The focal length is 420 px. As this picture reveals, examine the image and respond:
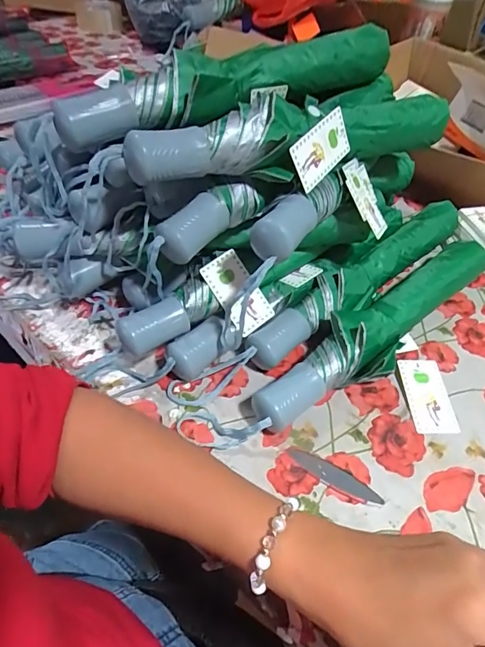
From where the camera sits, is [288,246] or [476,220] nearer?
[288,246]

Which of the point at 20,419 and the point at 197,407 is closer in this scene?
the point at 20,419

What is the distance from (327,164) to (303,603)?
0.332 metres

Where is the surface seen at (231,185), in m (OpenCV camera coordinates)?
(-0.009, -0.118, 0.361)

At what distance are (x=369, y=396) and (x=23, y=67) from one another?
0.773 metres

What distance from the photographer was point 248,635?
0.369m

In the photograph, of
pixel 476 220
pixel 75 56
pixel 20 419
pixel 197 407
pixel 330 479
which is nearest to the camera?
pixel 20 419

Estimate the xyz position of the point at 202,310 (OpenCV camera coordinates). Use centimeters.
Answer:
(-3.6, -1.1, 37.8)

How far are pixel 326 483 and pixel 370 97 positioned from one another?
0.409 metres

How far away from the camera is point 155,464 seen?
9.77 inches

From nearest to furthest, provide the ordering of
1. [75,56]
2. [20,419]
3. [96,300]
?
[20,419], [96,300], [75,56]

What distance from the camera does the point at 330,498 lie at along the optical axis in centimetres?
32.0

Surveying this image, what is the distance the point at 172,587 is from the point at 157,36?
3.146ft

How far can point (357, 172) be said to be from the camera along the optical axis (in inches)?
16.26

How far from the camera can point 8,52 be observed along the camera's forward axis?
2.307ft

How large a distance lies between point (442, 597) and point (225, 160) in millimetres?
315

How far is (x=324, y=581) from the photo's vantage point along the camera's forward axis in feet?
0.698

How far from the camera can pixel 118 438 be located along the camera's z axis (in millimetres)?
260

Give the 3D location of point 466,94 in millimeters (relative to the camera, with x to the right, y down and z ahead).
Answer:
(305, -312, 574)

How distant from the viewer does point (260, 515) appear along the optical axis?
23.7 cm

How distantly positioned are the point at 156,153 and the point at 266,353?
187mm

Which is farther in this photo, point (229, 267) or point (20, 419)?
point (229, 267)

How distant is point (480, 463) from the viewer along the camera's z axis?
347 millimetres
